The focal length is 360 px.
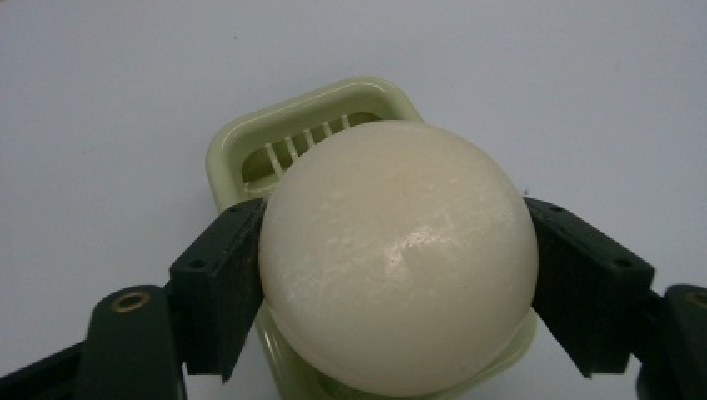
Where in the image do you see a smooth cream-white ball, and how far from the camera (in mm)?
(397,257), 71 mm

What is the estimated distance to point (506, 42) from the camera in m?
0.204

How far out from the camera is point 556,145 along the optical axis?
175mm

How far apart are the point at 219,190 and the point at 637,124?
0.657 feet

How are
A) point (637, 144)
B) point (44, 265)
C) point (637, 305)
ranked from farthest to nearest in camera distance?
point (637, 144)
point (44, 265)
point (637, 305)

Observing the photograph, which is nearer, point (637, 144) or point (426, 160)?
point (426, 160)

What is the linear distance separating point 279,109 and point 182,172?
0.062m

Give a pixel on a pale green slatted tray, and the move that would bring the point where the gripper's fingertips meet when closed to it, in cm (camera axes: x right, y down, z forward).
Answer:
(312, 125), offset (-2.7, -3.9, 4.0)

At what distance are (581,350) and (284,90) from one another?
0.554 feet

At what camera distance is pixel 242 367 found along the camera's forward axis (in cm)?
13.6

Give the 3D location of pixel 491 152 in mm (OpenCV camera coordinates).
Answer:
(66, -23, 174)

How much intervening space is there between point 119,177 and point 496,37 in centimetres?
21.2

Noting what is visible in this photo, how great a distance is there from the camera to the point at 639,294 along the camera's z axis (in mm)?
66

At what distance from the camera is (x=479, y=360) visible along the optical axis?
72mm

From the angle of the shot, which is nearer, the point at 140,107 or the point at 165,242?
the point at 165,242

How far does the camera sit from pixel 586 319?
72 mm

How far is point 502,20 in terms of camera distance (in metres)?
0.211

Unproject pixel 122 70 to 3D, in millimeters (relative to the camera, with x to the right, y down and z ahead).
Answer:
(-127, -71, 198)

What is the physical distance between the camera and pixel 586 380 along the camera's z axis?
0.133 meters
